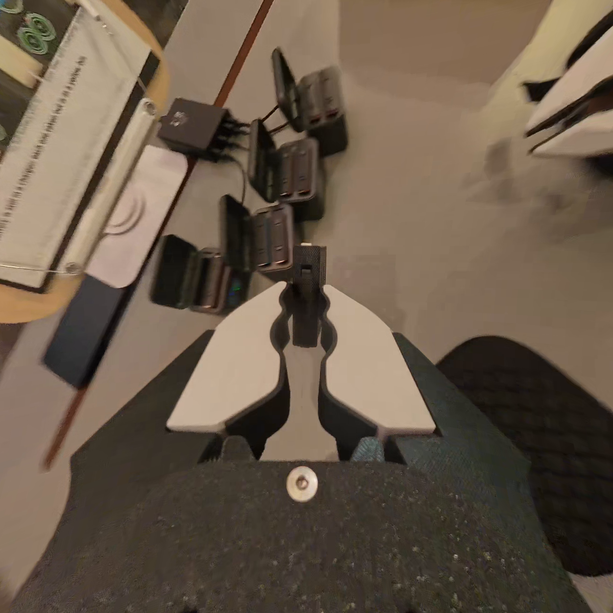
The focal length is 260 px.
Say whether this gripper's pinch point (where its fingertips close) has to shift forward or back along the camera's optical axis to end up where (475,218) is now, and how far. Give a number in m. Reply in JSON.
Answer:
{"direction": "forward", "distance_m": 0.132}

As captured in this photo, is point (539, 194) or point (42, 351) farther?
point (42, 351)

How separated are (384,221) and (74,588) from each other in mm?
324

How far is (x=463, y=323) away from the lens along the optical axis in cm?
26.2

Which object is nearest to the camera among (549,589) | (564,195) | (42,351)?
(549,589)

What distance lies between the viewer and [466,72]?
0.305 metres

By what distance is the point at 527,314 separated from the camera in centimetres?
24.9

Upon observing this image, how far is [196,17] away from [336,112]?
0.399m

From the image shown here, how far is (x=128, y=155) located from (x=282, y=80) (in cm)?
17.8

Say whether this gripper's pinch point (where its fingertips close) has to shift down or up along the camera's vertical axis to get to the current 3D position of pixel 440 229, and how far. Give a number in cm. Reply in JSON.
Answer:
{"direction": "up", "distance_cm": 7.6}

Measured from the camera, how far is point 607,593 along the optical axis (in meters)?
0.203

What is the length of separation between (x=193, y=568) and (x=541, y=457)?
286 millimetres

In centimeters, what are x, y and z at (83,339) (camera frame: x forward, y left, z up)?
(38.7, 33.5, -5.0)

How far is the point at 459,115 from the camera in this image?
299 millimetres

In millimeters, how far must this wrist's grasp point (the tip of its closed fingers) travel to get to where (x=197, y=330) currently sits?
247

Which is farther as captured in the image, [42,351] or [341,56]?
[42,351]

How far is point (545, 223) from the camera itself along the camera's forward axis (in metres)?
0.258

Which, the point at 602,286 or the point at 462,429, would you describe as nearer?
the point at 462,429

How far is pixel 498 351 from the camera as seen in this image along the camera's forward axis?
23.4 cm

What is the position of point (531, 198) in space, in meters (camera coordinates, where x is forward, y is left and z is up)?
(0.265, -0.232, 0.111)

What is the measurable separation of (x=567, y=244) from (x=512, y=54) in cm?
23.4

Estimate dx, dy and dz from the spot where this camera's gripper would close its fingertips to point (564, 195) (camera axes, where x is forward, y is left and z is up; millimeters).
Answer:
(114, -259, 102)

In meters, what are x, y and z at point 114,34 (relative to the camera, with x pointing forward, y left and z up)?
(0.256, 0.191, 0.271)

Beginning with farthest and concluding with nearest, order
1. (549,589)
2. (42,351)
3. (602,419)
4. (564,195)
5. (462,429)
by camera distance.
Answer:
1. (42,351)
2. (564,195)
3. (602,419)
4. (462,429)
5. (549,589)

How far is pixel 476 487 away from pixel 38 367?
0.578 m

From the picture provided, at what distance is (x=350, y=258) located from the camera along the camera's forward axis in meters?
0.304

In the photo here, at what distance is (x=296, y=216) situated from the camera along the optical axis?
0.314m
